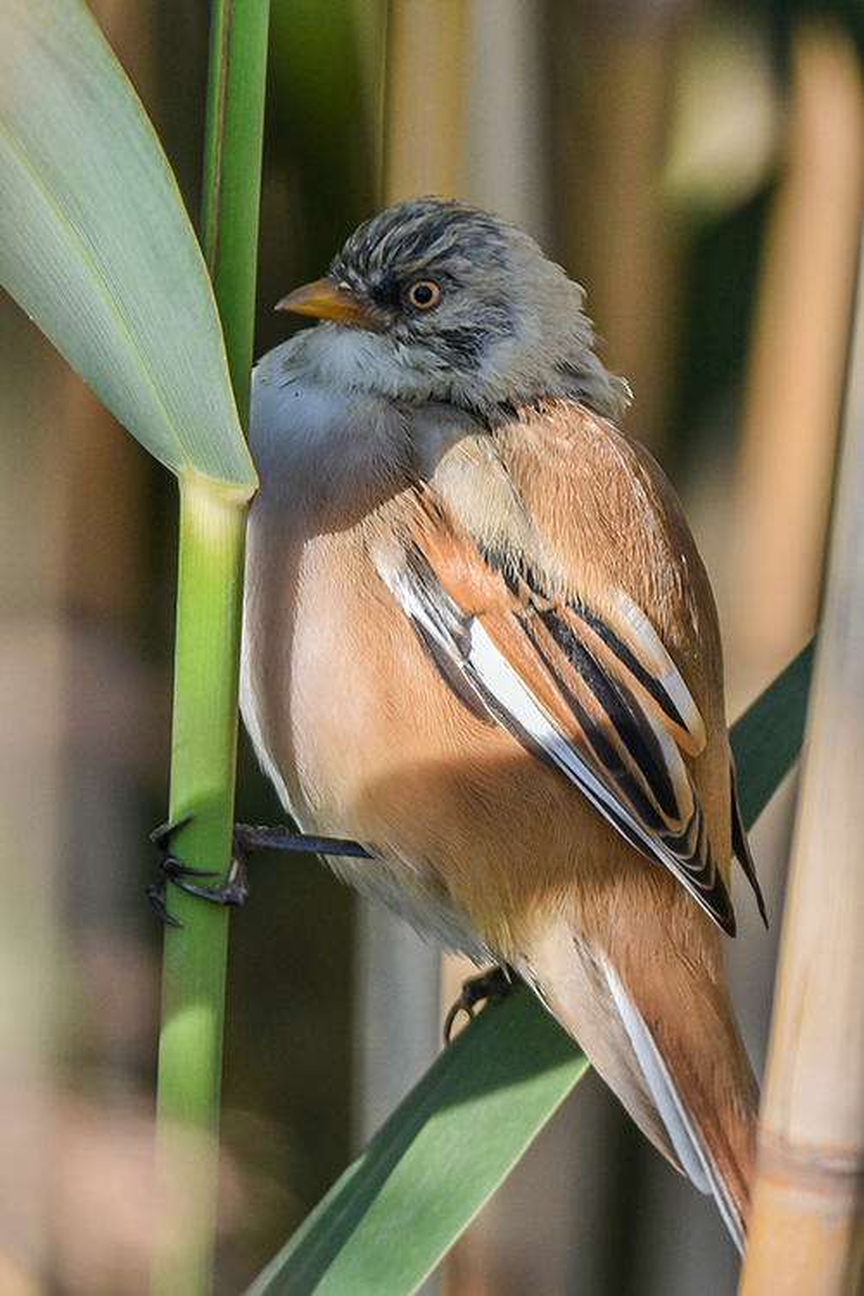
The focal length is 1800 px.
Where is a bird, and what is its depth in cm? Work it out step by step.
Position in the image: (500, 657)
Endpoints: (362, 225), (742, 1245)
Apparent size = sqrt((742 - 362)^2 + (1245 - 225)^2) = 1088 px
True size: about 11.5 cm
Depth = focal length * true size / apparent size = 1800 * 11.5 / 1088 = 19.0 cm
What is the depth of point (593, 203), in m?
0.231
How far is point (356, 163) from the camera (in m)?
0.224
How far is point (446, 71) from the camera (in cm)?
20.8
